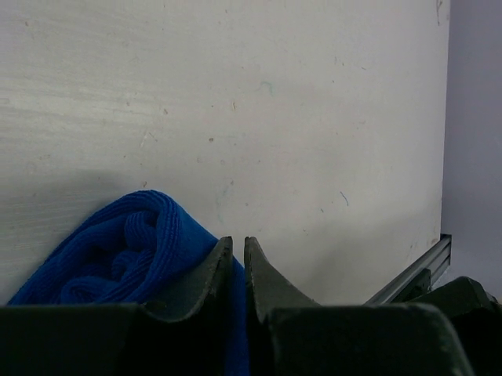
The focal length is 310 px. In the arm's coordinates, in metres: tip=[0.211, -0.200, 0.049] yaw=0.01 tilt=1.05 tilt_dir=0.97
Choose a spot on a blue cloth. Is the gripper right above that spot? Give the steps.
Blue cloth: pixel (136, 244)
Where the gripper would land: (191, 230)
Offset right in the image ≈ -0.047 m
Offset up in the image ≈ 0.003 m
Image right, in the arm's axes = (cos(yaw), sin(yaw)) = (cos(0.01), sin(0.01)) = (1.000, 0.010)
Image up, in the arm's axes = (-sin(yaw), cos(yaw)) = (-0.010, 1.000)
Move = offset right · image right + offset up · image up = -0.047 · (1.000, 0.010) + 0.003 · (-0.010, 1.000) = (-0.047, 0.003) m
New position = tip + move = (0.211, -0.200) + (-0.047, 0.003) = (0.164, -0.197) m
Length of the move = √((-0.047)² + 0.003²) = 0.047 m
Lined up (within 0.02 m)? 0.047 ≥ 0.02, so no
